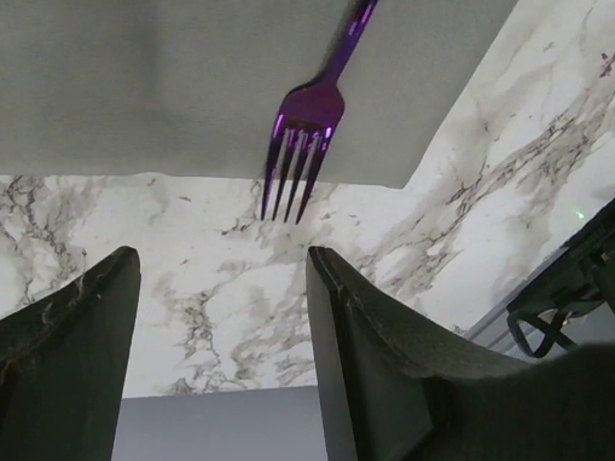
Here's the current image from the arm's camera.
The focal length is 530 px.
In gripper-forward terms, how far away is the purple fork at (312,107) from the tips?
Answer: 6.7 centimeters.
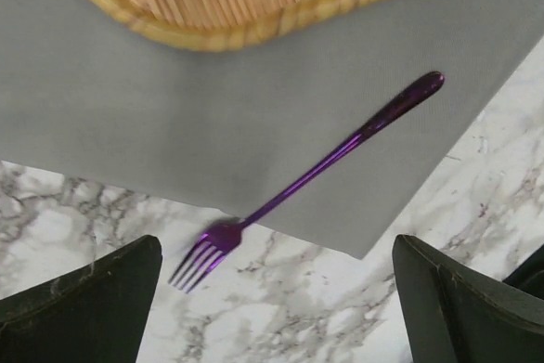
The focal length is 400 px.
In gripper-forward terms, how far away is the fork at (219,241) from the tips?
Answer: 7.1 centimeters.
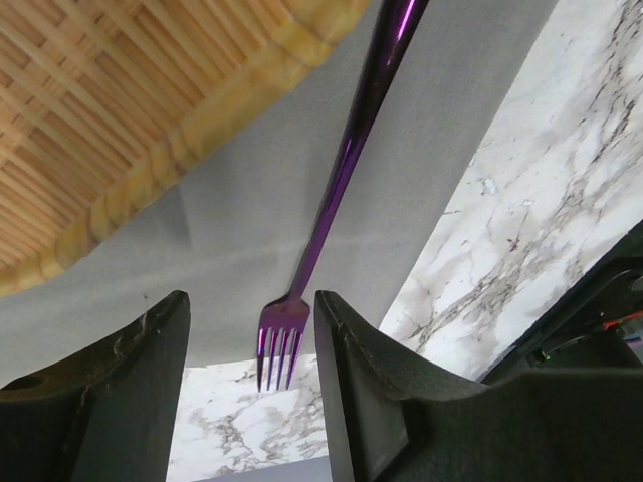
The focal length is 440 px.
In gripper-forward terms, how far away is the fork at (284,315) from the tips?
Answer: 2.8 centimeters.
